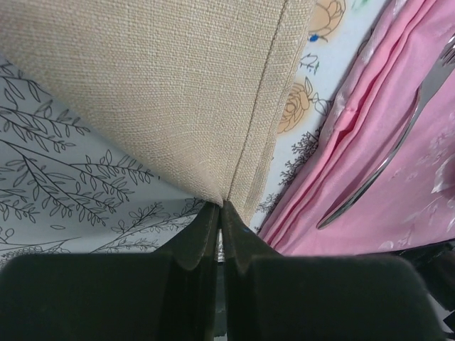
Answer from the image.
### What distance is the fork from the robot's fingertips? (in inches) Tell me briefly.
5.5 inches in a straight line.

